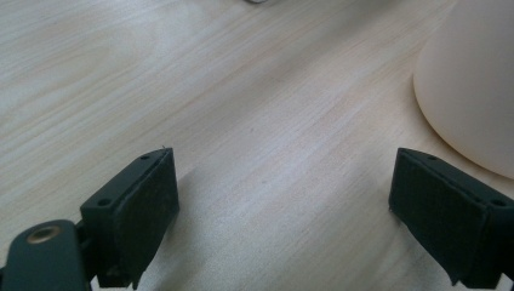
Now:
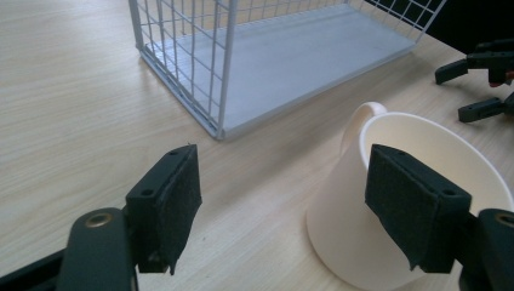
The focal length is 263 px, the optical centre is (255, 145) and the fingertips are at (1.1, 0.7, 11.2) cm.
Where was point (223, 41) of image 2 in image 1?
out of view
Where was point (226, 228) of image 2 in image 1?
[284, 112]
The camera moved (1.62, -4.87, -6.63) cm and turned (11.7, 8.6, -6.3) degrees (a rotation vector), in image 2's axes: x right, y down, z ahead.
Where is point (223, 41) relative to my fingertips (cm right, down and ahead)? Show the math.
In image 1: out of view, so can't triangulate
Estimated depth ≈ 32.0 cm
Right of the camera = (x − centre x) × depth / focal length = (223 − 255) × 32.0 / 263 = -3.9 cm
Down from the camera = (y − centre y) × depth / focal length = (41 − 145) × 32.0 / 263 = -12.7 cm
From the fingertips = (right, down, depth) − fingertips = (-3.9, -12.7, 32.0) − (1.1, 0.7, 11.2) = (-5.0, -13.4, 20.8) cm
Would closing now pinch that exact spot? no
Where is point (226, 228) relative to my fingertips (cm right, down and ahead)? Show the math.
In image 1: (284, 112)
Lens distortion: small
With the camera's turn undone = (284, 112) rotated by (-11.7, -8.6, 6.3) degrees = (245, 167)
Shift in y = 167 − 228 = -61 px
Pixels from centre = 167 − 145 = 22 px
Depth = (focal length × move down − pixels from centre × move ahead) / shift = (263 × (-4.87) − 22 × (-6.63)) / (-61) = (-1280.81 − (-145.86)) / (-61) = -1134.95 / (-61) = 18.6 cm
Right of the camera = (x − centre x) × depth / focal length = (226 − 255) × 18.6 / 263 = -2.1 cm
Down from the camera = (y − centre y) × depth / focal length = (228 − 145) × 18.6 / 263 = 5.9 cm
From the fingertips = (right, down, depth) − fingertips = (-2.1, 5.9, 18.6) − (1.1, 0.7, 11.2) = (-3.2, 5.2, 7.4) cm
Would closing now pinch that exact spot? no
